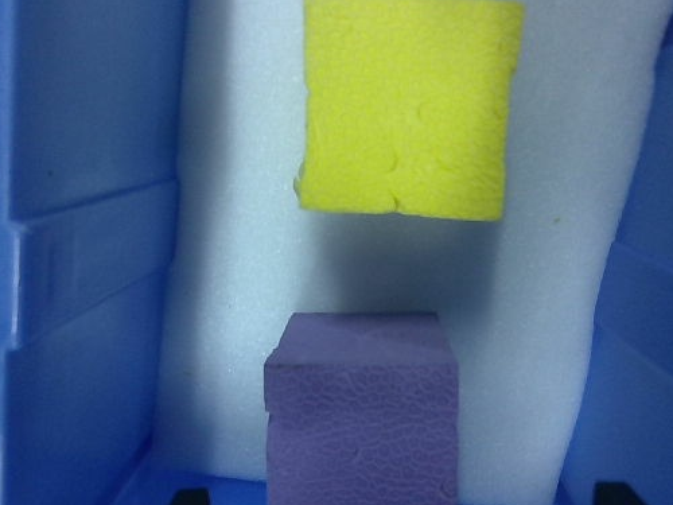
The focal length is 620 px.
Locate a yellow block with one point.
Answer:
(405,100)

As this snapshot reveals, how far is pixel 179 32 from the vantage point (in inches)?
8.53

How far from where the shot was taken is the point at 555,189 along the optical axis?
0.713ft

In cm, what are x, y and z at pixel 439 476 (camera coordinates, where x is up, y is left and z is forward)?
(-6.7, -3.1, 18.3)

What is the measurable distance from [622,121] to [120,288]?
0.176 metres

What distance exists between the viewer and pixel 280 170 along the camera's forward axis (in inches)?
8.91

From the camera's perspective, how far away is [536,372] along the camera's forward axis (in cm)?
22.9

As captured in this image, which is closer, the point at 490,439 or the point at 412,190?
the point at 412,190

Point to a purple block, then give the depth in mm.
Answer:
(362,424), 183 mm

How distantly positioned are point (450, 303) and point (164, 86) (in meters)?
0.126

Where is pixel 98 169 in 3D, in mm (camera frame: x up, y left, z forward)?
(23, 67, 178)

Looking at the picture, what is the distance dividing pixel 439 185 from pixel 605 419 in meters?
0.118

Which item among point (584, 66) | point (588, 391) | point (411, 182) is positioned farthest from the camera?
point (588, 391)

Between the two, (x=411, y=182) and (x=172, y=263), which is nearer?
(x=411, y=182)

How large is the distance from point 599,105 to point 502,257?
61 millimetres

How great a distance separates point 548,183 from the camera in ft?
0.711

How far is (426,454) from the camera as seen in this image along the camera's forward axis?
0.183 m

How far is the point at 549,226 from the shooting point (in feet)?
0.722

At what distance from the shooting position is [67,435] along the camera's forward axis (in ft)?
0.607
